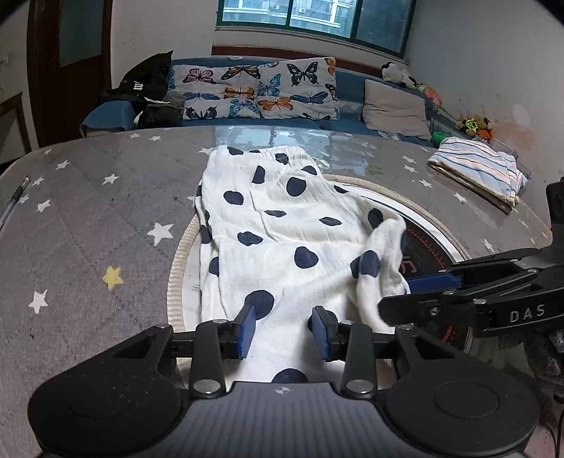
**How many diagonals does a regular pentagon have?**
A regular pentagon has five diagonals.

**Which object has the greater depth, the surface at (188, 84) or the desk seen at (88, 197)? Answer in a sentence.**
Between the surface at (188, 84) and the desk seen at (88, 197), the greater distance from the camera belongs to the surface at (188, 84).

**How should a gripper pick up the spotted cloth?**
Pinch a raised fold gently and lift slowly so the fabric doesn't snag or drag.

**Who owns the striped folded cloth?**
I can't tell from the photo who owns it.

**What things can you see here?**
Spotted cloth, table, sofa, cushions, striped folded cloth, window, black gripper.

